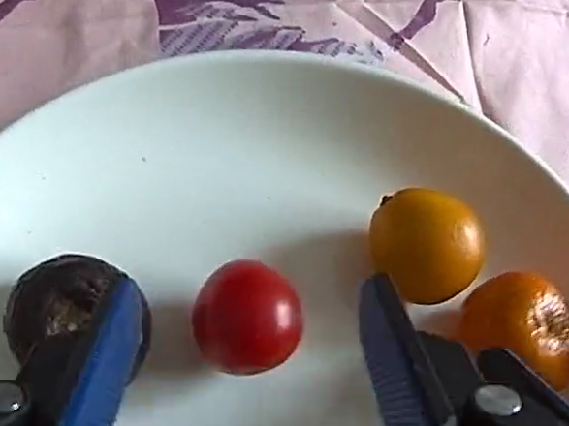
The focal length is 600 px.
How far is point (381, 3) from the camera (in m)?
0.257
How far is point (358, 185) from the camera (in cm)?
20.2
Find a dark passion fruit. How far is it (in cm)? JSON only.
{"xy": [54, 299], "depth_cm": 14.8}
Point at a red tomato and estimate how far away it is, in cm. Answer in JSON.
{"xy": [248, 321], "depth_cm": 14.9}
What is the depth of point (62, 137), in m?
0.172
